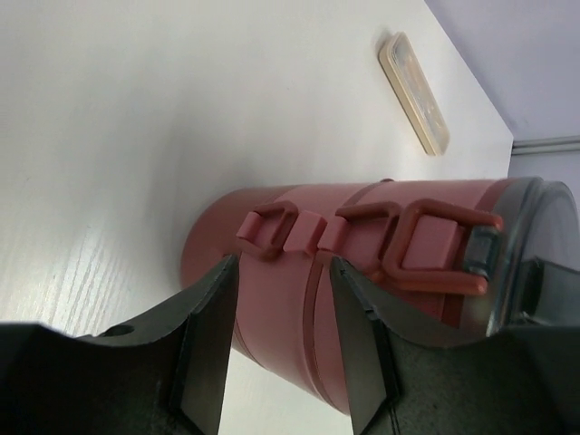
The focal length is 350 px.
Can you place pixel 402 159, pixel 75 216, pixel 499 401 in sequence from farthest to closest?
1. pixel 402 159
2. pixel 75 216
3. pixel 499 401

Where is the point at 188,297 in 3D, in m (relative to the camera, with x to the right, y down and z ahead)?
(-0.028, 0.021, 0.098)

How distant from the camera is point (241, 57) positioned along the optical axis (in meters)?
0.331

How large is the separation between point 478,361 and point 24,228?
0.270m

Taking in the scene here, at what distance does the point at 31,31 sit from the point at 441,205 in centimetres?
26.8

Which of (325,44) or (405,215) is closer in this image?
(405,215)

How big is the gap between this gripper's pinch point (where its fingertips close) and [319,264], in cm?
2.8

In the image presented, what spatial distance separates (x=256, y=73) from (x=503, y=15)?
46.1 centimetres

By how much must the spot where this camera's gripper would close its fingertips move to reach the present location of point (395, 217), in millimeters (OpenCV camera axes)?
(47, -21, 5)

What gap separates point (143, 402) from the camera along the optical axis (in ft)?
0.192

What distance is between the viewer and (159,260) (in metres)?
0.289

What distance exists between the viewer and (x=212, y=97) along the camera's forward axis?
1.027ft

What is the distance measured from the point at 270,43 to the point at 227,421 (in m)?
0.376

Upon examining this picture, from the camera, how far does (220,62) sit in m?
0.317

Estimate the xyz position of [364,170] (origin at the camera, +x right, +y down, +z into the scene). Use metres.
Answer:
(0.097, -0.066, 0.467)

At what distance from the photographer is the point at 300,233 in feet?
0.606

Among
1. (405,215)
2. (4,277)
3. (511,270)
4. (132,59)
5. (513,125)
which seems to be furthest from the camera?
(513,125)

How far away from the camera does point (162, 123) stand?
28.4cm

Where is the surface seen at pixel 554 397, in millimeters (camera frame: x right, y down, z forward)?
(24, 16, 31)

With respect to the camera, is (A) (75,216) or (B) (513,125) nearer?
(A) (75,216)

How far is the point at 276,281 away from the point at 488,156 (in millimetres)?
740

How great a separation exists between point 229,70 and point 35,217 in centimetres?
19.9

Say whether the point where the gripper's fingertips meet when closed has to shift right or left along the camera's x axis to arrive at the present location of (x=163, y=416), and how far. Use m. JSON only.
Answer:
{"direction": "left", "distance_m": 0.023}

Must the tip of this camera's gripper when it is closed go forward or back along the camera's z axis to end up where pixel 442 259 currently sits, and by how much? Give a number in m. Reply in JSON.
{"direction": "back", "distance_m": 0.019}

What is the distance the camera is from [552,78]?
65.9 centimetres

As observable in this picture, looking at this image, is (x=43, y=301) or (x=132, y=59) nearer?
(x=43, y=301)

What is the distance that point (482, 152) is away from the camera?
2.426 feet
